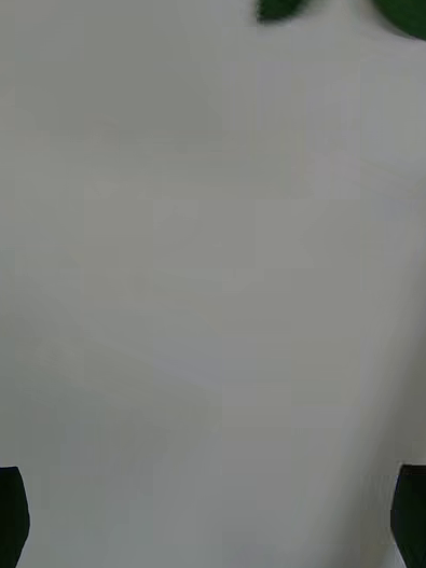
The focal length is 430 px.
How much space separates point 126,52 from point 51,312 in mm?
158

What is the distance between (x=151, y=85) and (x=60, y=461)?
0.227 meters

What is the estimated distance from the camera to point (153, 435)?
242 mm

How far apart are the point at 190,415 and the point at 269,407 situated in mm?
44

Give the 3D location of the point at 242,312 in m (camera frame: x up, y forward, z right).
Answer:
(-0.015, 0.232, 0.016)

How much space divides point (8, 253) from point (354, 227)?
201 mm

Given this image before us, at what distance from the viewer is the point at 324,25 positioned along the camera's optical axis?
0.219 metres

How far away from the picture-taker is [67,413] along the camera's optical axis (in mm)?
251

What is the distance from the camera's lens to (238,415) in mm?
234

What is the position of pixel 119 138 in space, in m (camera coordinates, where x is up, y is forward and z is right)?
(0.084, 0.240, -0.054)

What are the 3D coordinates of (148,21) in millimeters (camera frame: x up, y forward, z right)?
(151, 235, -37)

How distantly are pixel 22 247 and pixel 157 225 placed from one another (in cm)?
8.6

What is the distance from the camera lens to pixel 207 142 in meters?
0.232

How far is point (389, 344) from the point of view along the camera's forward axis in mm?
220

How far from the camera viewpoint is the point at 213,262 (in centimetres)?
23.3

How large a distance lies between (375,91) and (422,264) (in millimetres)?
92

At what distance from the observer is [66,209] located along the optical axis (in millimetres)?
246

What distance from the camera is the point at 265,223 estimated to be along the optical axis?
0.749ft

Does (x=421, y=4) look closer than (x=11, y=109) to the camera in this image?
Yes
